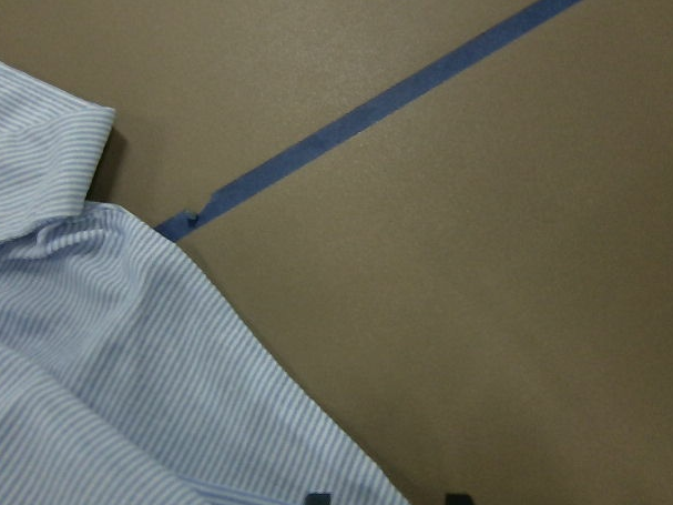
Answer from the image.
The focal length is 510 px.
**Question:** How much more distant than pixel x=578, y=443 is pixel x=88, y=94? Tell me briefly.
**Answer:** Close to 6.2 centimeters.

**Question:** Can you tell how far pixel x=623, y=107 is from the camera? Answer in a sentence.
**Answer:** I'd estimate 18.7 centimeters.

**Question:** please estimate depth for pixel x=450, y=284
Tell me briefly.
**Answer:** Approximately 17.6 centimeters.

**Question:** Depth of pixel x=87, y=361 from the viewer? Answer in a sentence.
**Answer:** I'd estimate 17.1 centimeters.

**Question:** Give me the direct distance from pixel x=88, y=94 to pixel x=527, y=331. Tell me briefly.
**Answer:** Approximately 19.9 centimeters.

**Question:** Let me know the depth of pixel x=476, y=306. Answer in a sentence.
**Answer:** It's about 17.3 centimeters away.

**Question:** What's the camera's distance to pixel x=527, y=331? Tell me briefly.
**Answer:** About 16.8 centimeters from the camera.

